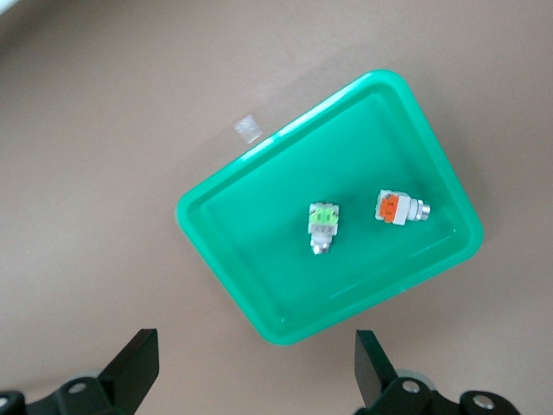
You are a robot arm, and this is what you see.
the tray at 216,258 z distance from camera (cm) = 45.8
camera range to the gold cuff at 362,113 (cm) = not in this picture
